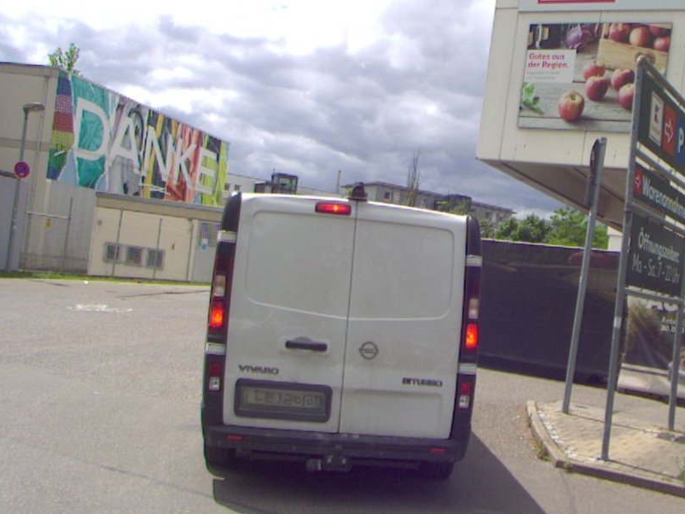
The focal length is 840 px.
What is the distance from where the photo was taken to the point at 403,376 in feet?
17.8

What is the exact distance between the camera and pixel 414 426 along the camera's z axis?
5433 millimetres

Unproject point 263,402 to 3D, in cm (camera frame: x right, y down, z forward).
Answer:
(-49, 90, 542)

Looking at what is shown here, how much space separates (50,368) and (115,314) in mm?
6278

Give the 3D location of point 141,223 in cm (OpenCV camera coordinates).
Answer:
(-953, -151, 4185)

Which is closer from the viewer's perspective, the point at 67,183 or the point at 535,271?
the point at 535,271

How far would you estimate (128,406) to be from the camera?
815cm

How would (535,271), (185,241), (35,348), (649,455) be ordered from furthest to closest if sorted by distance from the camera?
(185,241) → (535,271) → (35,348) → (649,455)

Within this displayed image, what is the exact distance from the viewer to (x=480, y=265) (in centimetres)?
550

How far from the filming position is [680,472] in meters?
6.65

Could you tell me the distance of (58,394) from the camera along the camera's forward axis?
27.5 ft

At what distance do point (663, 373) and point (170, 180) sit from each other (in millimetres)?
51413

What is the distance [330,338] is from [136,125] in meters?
52.0

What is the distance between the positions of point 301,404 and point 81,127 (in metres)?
47.3

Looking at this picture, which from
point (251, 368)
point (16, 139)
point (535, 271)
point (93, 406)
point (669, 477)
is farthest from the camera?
point (16, 139)

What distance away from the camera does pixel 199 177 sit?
63.6m

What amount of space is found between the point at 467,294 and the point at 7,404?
178 inches

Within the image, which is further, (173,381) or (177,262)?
(177,262)

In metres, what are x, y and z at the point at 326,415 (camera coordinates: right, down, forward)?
(-0.09, 0.98, 5.42)

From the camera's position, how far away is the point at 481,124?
2157cm

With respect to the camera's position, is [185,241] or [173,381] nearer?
[173,381]

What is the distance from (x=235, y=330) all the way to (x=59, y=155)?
4570 centimetres

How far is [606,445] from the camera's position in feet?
24.4
